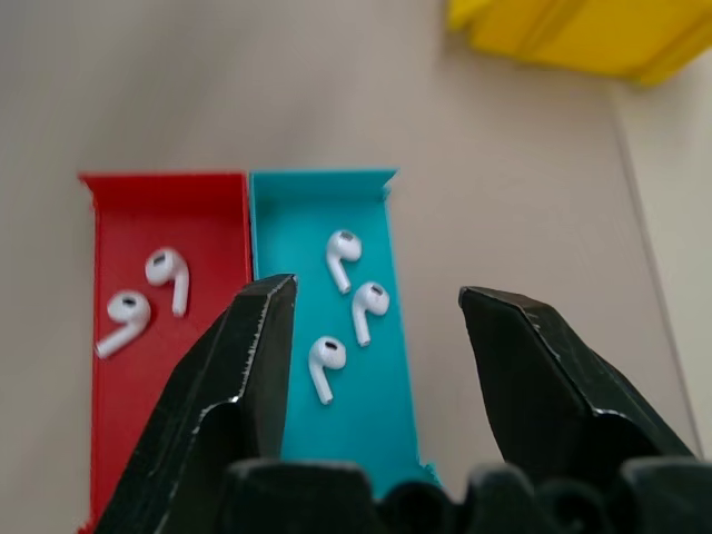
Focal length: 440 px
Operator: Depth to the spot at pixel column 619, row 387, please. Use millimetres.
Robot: 63
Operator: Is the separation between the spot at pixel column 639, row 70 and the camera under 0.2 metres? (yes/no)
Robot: No.
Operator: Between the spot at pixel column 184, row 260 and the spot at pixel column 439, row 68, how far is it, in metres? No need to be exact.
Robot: 0.19
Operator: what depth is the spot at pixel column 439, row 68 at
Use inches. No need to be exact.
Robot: 10
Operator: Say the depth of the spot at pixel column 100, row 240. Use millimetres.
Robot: 203
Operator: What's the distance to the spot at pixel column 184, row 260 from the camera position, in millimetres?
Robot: 205
